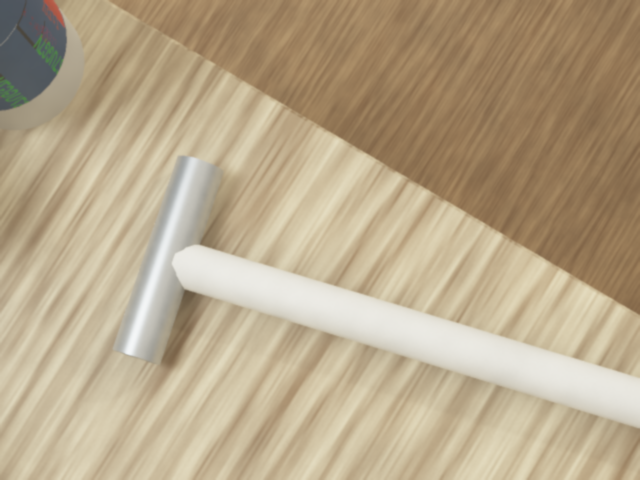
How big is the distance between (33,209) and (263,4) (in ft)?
2.811

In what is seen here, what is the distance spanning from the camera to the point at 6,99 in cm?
72.9

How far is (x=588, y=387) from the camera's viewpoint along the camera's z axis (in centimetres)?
71.2

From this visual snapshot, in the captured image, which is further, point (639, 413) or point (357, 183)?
point (357, 183)

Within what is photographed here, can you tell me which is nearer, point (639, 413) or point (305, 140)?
point (639, 413)

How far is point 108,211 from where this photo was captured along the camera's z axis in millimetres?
772

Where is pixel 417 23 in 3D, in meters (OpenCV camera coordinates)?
(0.110, -0.244, 1.572)

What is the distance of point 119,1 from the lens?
1602 millimetres

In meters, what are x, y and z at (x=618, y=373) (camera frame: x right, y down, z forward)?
(0.153, 0.069, 0.718)

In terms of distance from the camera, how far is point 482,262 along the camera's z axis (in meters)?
0.752

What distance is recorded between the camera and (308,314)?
731mm

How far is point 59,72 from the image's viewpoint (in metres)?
0.748

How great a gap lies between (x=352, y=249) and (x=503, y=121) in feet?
2.689

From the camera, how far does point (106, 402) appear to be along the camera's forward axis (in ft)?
2.473

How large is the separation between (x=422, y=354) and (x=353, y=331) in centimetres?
3.8

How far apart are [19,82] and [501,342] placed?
0.924 ft

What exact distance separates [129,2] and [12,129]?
84.6 cm

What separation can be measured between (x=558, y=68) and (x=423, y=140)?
0.559 ft

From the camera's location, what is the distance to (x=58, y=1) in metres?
0.796

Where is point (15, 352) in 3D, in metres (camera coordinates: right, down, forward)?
(-0.166, 0.061, 0.762)
